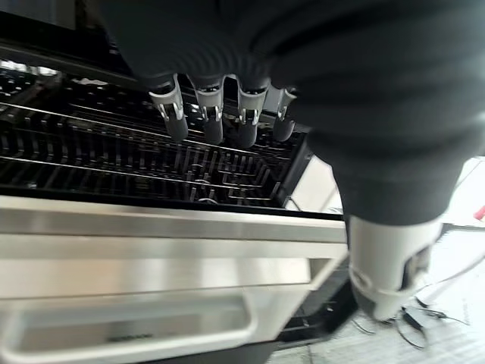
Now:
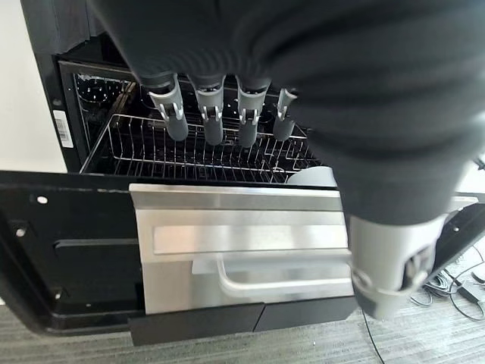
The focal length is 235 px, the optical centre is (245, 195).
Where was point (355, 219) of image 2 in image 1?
on the gripper
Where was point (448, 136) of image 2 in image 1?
on the gripper
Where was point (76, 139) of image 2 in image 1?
out of view
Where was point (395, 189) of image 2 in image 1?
on the gripper
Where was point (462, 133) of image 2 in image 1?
on the gripper
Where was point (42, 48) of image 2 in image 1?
out of view
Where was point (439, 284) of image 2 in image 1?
hidden
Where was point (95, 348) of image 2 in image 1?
out of view
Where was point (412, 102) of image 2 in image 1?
on the gripper
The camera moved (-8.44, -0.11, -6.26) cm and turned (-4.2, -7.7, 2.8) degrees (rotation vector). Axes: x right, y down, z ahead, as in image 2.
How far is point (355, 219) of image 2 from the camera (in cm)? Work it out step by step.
Match in image 1: it moves with the camera, so can't triangulate
Depth by eye ≈ 7.8 cm
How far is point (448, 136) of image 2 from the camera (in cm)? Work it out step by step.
Match in image 1: it moves with the camera, so can't triangulate
Depth by eye ≈ 5.4 cm
